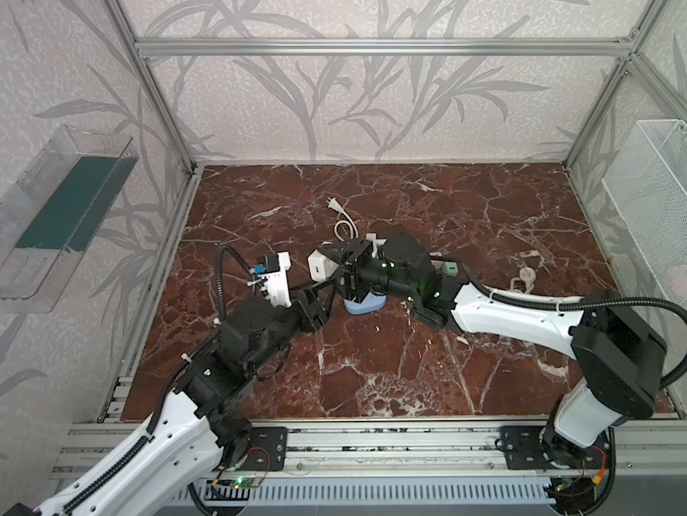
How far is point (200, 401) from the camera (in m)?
0.533
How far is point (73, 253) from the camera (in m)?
0.622
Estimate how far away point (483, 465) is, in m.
0.747
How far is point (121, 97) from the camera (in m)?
0.949
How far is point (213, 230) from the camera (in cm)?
108.4
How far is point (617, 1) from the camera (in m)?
0.911
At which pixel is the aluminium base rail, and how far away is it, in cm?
(324, 448), 76.7 cm
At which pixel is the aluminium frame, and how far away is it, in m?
(466, 448), 0.768 m
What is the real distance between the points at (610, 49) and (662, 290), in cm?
58.0
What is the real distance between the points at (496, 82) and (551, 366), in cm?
70.5
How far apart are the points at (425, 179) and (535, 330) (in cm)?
72.8
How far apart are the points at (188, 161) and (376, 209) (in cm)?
61.1
